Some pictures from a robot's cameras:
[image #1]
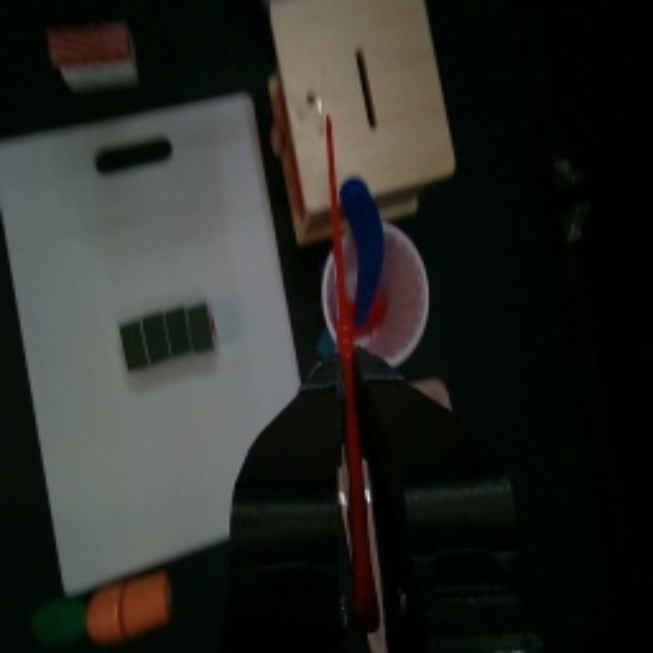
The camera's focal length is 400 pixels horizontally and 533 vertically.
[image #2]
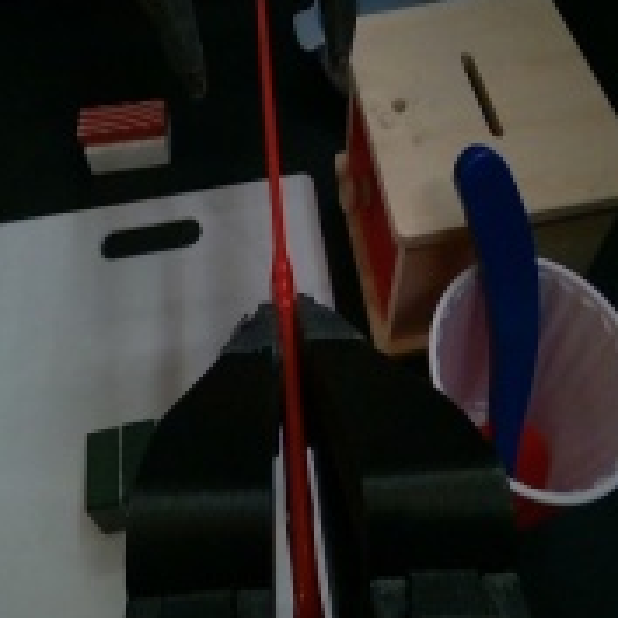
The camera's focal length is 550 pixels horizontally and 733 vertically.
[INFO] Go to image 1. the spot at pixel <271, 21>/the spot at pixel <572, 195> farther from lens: spot at pixel <572, 195>
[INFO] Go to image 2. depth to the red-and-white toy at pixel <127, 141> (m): 0.450
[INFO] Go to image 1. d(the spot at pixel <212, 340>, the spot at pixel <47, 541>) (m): 0.234
